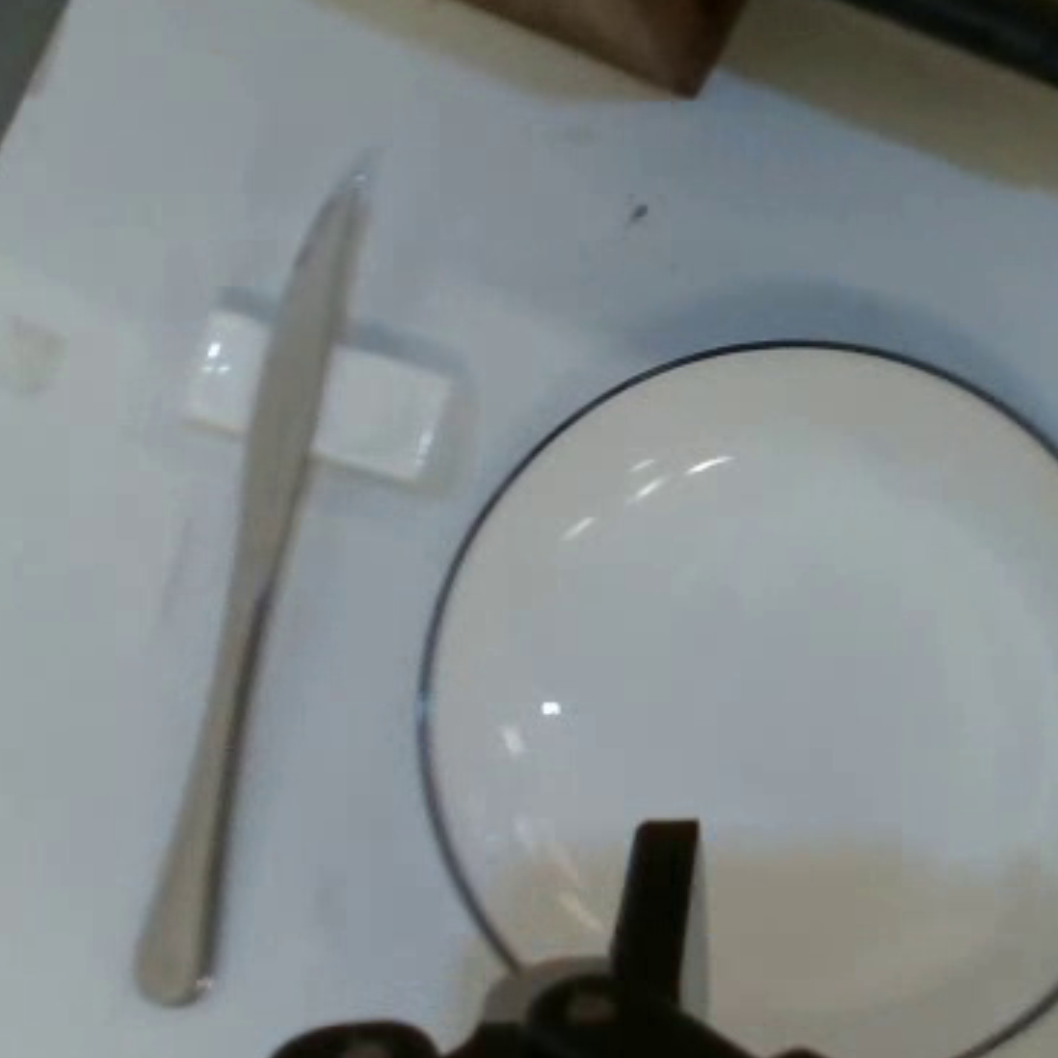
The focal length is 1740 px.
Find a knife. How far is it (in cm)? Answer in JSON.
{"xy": [255, 591], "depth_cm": 47.5}
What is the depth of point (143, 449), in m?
0.49
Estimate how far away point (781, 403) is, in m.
0.45
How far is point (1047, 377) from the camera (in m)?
0.45
